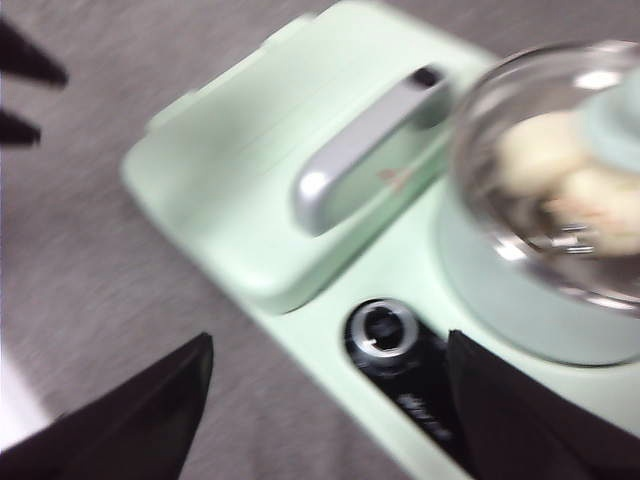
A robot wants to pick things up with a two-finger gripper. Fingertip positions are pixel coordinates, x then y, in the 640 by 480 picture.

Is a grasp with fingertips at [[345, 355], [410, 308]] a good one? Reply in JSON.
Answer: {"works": true}

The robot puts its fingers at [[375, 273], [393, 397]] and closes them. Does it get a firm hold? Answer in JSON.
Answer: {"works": true}

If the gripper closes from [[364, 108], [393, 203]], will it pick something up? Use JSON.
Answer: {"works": true}

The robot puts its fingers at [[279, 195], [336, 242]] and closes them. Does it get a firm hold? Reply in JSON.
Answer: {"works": false, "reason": "off_balance"}

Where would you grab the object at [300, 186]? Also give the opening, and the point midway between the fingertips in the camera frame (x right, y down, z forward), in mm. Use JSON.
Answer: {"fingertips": [[307, 150], [405, 196]], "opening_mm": 71, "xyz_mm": [16, -41, 278]}

